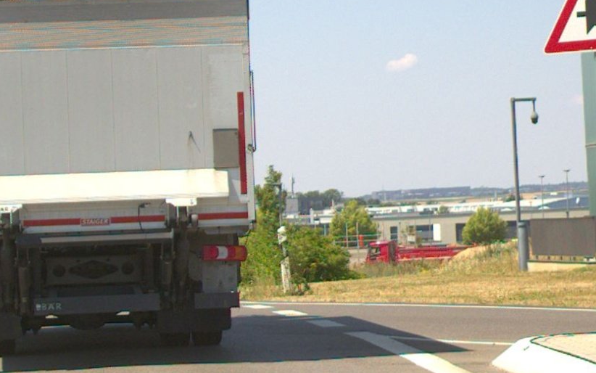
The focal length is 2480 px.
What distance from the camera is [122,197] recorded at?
741 inches

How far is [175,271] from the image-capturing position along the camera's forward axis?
63.9ft

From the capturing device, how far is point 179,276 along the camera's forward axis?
19.5 metres

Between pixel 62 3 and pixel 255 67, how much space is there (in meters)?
1.54

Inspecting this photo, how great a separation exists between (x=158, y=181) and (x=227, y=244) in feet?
4.68

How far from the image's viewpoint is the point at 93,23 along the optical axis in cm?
1886

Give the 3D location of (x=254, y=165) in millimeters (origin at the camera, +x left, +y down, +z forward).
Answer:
(328, -164, 18919)

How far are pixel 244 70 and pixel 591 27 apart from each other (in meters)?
2.67

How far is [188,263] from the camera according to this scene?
19.0 m

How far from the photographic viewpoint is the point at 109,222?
744 inches

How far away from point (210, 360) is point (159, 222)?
1908 millimetres

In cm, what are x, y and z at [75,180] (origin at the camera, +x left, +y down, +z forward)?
(168, -5, 1880)

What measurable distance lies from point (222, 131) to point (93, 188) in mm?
1073

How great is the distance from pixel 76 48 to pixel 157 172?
3.67 feet

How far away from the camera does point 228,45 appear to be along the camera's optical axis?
18.9 m

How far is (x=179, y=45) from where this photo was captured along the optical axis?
1891cm

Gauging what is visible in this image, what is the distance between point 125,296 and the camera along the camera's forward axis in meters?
19.5

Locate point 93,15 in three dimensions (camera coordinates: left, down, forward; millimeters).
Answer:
(1554, -1288, 18879)

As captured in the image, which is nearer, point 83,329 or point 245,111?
point 245,111
